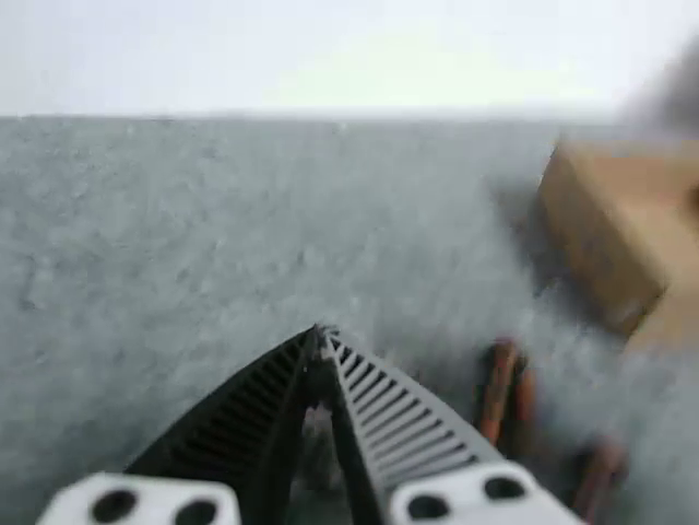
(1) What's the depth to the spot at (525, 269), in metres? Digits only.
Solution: 0.310
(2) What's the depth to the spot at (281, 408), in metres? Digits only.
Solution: 0.100
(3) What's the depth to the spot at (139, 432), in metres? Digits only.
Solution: 0.209
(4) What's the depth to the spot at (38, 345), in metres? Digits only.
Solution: 0.238
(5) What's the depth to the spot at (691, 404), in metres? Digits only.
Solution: 0.239
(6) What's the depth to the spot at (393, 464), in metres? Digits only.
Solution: 0.080
